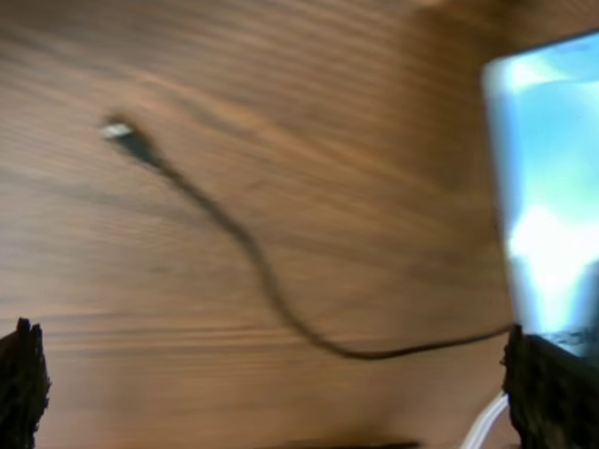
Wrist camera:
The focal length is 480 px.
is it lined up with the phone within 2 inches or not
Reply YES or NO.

NO.

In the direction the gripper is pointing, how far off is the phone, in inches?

In the gripper's forward direction, the gap from the tips to the phone measures 5.1 inches.

